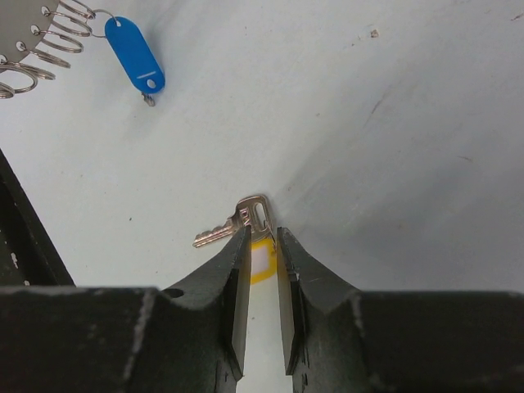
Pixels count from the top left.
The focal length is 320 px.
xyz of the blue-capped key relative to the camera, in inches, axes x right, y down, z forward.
(-3.4, -3.9, 7.7)
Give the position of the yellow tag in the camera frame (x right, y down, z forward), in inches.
(-0.1, 1.1, 6.8)
